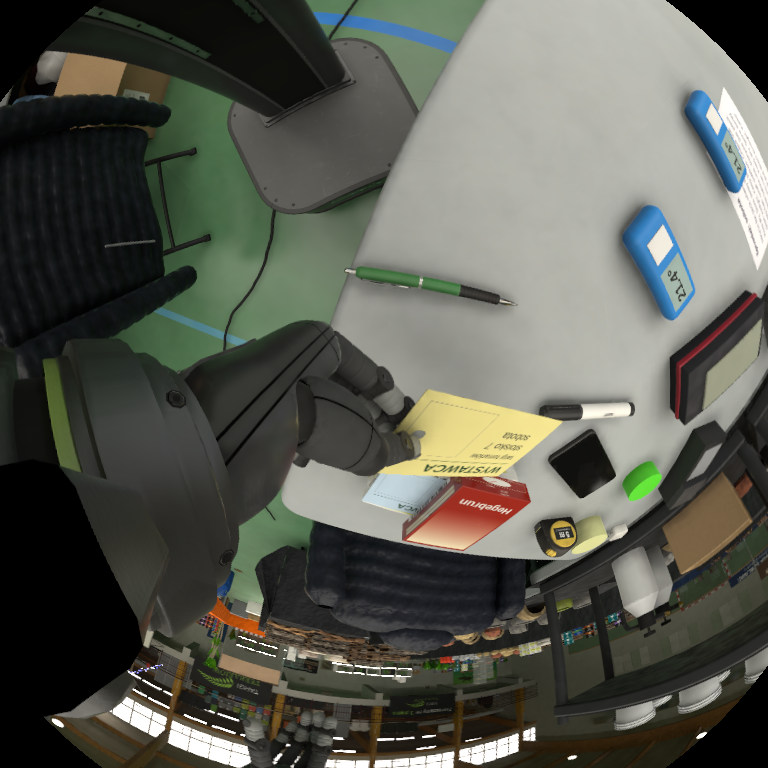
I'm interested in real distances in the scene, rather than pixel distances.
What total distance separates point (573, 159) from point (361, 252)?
0.19 meters

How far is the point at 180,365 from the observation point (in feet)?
3.92

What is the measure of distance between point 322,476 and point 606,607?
5309mm

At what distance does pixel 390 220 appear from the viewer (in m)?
0.19

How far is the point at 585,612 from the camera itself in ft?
9.12

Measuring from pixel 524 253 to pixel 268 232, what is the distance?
0.93m

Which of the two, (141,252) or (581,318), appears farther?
(141,252)

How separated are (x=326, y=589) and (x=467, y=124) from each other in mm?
747

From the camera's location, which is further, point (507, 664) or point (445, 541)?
point (507, 664)

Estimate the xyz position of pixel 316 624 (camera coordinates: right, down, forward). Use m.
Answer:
(-0.503, 1.791, 1.569)

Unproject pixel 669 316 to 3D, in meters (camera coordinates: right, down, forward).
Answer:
(0.283, -0.067, 0.178)

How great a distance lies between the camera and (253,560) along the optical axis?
8.969 ft

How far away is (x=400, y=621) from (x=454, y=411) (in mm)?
687

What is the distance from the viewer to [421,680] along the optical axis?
11.91 m

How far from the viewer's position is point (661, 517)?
15.21 inches

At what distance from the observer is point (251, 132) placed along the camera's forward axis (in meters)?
0.47

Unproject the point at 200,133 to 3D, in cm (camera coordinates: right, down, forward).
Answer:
(-67.2, -91.8, 60.6)

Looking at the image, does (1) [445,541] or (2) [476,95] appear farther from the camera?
(1) [445,541]

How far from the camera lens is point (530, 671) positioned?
11738 millimetres

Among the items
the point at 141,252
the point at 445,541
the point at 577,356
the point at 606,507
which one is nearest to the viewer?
the point at 577,356

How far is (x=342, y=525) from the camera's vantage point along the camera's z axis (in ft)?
1.44

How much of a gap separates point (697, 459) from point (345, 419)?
1.901 feet

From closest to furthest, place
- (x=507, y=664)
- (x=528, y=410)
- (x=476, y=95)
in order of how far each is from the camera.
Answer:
(x=476, y=95)
(x=528, y=410)
(x=507, y=664)
